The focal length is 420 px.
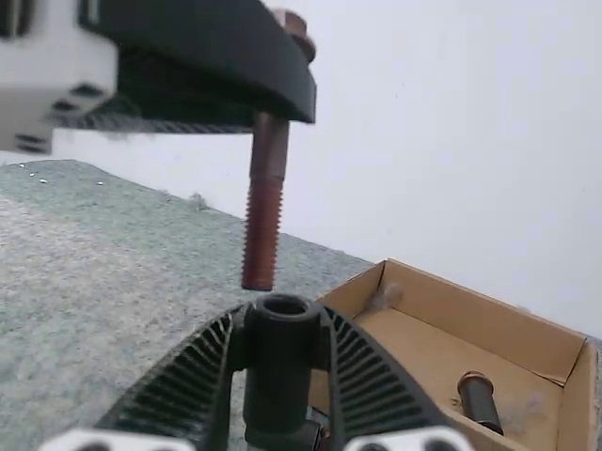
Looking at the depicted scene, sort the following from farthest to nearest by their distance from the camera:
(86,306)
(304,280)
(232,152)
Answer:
(232,152) > (304,280) > (86,306)

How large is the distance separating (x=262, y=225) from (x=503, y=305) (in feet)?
0.908

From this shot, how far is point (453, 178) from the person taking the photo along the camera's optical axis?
0.430 metres

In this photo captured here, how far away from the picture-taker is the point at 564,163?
38.6 centimetres

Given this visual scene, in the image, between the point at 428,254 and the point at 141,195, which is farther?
the point at 141,195

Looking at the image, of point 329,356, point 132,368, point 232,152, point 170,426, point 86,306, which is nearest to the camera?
point 170,426

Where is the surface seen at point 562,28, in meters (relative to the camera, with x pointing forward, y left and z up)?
(0.365, -0.218, 0.170)

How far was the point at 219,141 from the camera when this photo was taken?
0.546 meters

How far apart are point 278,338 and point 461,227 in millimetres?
366

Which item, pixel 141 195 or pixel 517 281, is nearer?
pixel 517 281

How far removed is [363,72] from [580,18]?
0.196 meters

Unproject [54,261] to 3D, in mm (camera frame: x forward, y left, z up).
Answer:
(357, 215, -30)

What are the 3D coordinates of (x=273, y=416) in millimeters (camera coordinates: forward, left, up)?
(119, 10, -54)

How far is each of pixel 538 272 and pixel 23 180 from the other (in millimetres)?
620

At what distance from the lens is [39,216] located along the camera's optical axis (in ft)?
1.479

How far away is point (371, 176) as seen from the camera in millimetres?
468

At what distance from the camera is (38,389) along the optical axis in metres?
0.220

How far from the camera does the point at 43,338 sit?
259 mm

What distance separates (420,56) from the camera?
0.420 m

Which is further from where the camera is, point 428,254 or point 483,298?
point 428,254

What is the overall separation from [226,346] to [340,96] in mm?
404

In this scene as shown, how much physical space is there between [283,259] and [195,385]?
0.357m

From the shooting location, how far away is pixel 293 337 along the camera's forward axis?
112 millimetres
